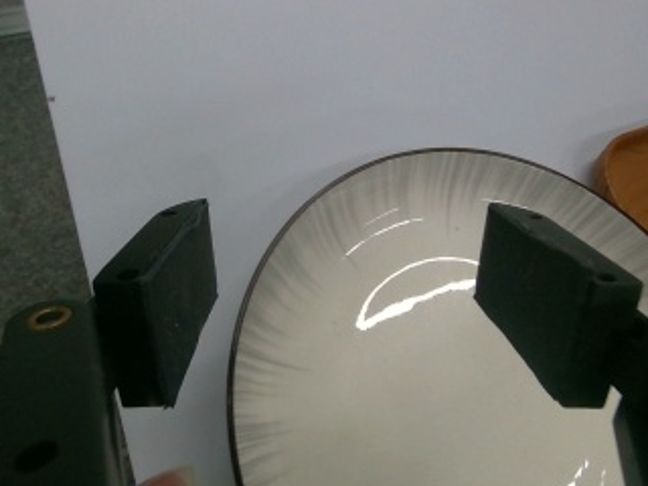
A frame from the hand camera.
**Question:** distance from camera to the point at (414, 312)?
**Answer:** About 17.3cm.

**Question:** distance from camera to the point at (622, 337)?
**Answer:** About 7.7cm.

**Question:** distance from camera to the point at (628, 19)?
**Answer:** About 28.3cm.

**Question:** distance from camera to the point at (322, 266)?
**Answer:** About 16.6cm.

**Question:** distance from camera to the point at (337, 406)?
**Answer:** About 15.4cm.

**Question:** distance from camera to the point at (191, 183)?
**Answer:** About 18.6cm.

